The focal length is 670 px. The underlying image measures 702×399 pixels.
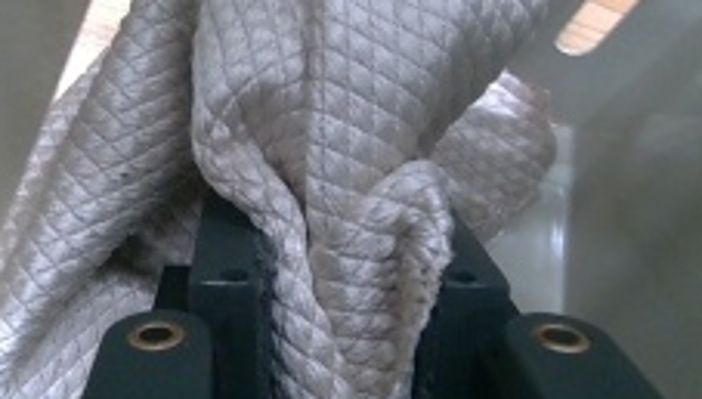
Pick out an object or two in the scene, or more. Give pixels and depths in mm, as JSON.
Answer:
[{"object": "bunched beige quilted cloth", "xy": [354, 119], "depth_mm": 81}]

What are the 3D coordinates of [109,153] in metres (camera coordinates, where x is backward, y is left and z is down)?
(-0.086, 0.032, -0.006)

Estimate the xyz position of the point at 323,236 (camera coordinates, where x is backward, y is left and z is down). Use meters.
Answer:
(-0.081, 0.004, 0.004)

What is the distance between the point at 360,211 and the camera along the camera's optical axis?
0.082 metres

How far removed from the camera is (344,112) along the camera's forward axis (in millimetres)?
81

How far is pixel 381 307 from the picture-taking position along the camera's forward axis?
8.2 cm

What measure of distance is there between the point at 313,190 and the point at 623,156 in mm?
78

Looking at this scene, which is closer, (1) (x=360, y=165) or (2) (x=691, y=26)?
(1) (x=360, y=165)

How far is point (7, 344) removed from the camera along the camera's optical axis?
3.31 inches

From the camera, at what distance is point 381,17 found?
0.270 ft

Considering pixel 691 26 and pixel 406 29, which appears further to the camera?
pixel 691 26

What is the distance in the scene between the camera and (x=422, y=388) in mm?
80

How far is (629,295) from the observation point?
0.129m

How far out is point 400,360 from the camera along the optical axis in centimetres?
8.0

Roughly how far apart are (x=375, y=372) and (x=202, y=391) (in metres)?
0.026

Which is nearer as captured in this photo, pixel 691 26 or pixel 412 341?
pixel 412 341
